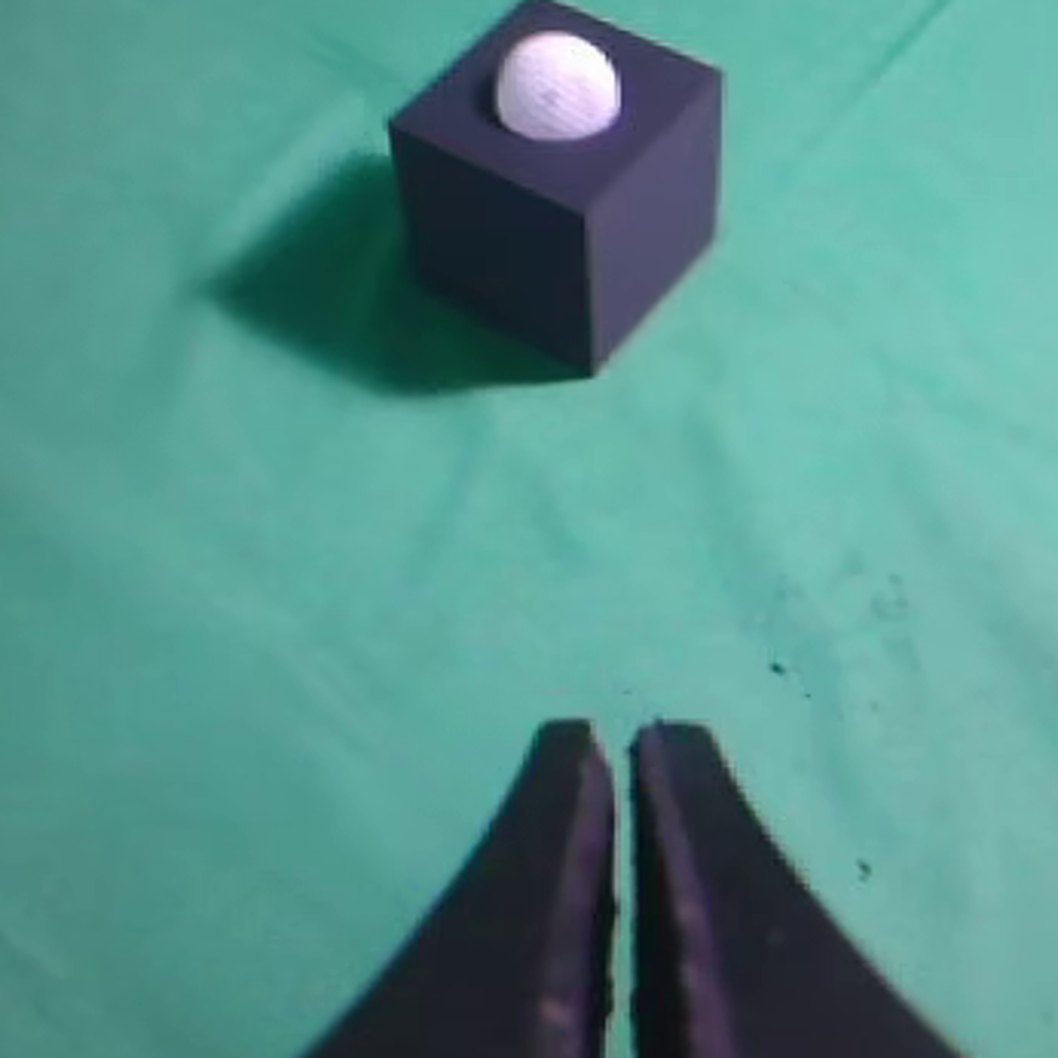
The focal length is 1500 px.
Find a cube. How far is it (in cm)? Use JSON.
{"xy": [582, 224], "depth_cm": 46.3}
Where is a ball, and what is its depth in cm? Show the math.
Position in the image: (558, 84)
Edge pixels: (493, 87), (619, 87)
Apparent size = 619 - 493 = 126 px
Physical size ≈ 4.0 cm
Depth = focal length * physical size / apparent size = 1500 * 4.0 / 126 = 47.6 cm
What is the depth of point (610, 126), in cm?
48.1
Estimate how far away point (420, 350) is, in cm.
52.6
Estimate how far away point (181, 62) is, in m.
0.63
